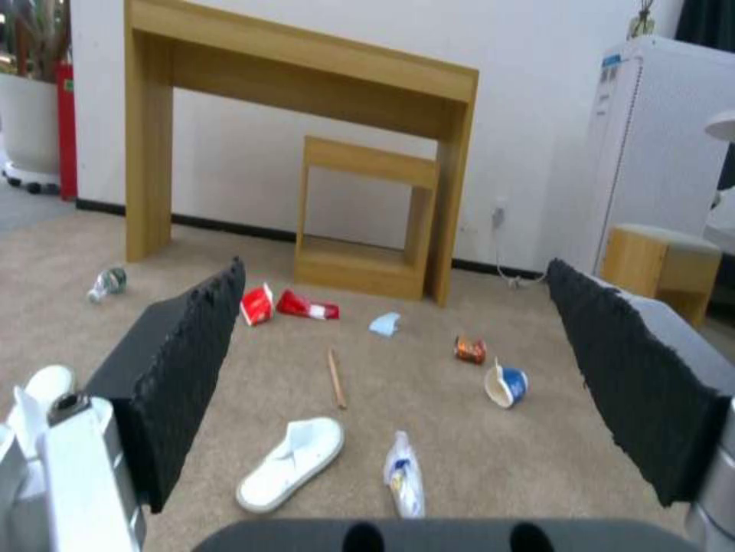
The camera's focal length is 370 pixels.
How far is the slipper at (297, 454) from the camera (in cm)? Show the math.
True size ≈ 23.6 cm
Opposite edges: (248, 510), (331, 418)
Size in pixels = √((331 - 248)² + (510 - 418)²) = 124 px
Distance from the camera = focal length · true size / size in pixels = 370 · 23.6 / 124 = 70.4 cm
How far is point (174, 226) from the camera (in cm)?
200.8
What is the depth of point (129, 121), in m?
1.36
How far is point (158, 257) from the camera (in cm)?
156.7
